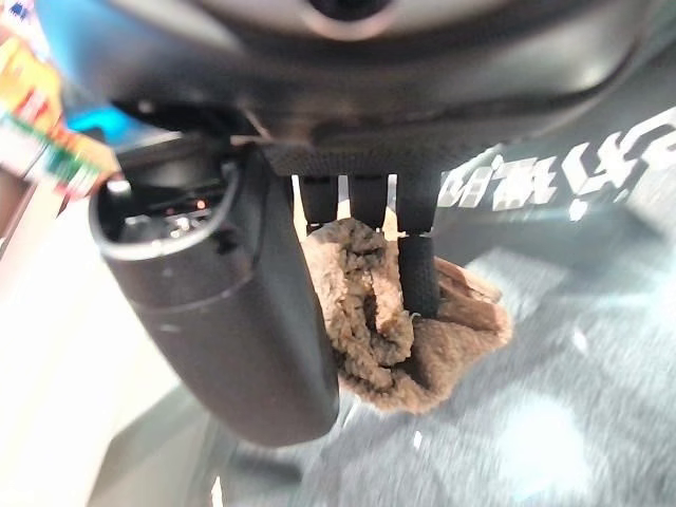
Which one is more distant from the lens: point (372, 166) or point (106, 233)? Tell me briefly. point (372, 166)
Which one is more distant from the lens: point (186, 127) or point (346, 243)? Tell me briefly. point (346, 243)
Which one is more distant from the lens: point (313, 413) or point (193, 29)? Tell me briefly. point (313, 413)
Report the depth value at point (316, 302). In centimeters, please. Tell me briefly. 7.8 cm.
